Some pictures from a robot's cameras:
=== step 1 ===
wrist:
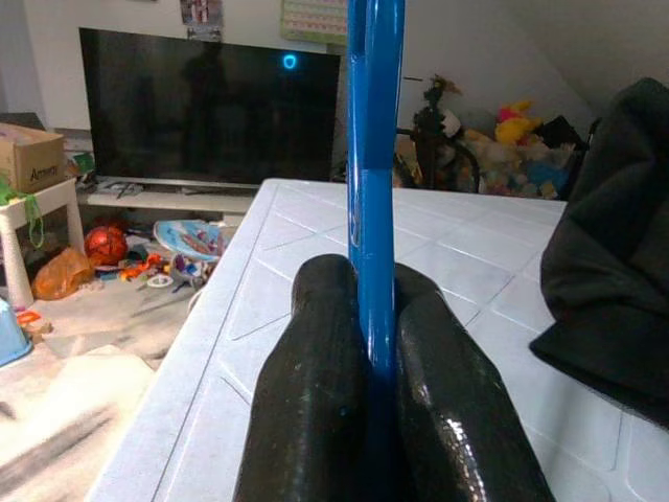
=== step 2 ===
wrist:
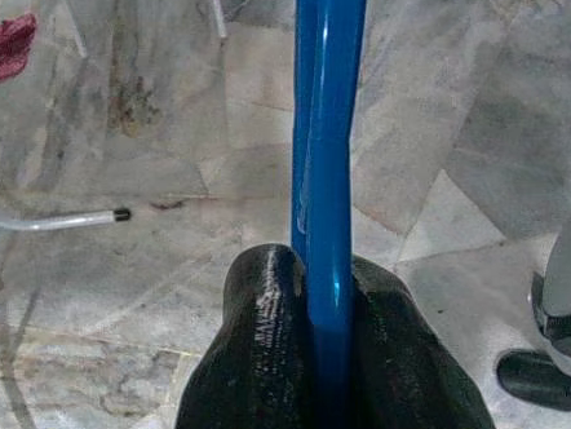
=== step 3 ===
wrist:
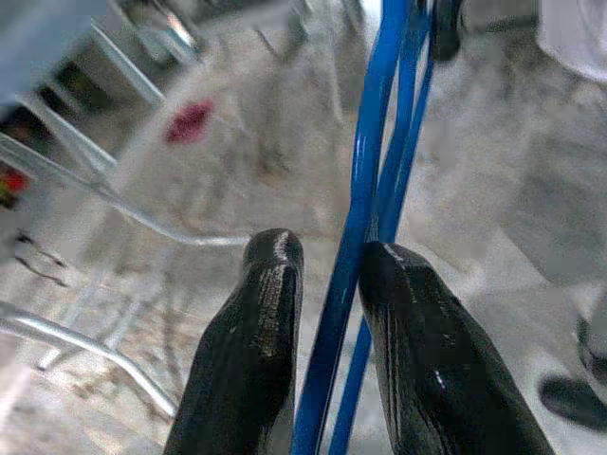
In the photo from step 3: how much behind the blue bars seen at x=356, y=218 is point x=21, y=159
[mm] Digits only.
755
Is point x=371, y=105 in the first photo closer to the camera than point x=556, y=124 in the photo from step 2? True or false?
True.
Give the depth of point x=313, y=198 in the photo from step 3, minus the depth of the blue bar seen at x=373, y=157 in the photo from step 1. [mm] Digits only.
1019
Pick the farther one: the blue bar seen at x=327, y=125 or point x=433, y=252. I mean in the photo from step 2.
point x=433, y=252
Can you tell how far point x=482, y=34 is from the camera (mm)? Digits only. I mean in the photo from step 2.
1026
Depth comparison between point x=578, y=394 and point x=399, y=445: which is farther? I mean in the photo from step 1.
point x=578, y=394
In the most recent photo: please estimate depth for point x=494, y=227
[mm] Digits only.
875
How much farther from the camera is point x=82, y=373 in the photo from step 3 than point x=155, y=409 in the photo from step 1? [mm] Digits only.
835
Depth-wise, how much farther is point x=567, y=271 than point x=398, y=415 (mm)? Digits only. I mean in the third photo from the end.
261
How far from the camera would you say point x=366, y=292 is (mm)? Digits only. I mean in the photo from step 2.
71
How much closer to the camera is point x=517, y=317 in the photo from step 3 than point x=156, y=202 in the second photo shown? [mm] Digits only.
273
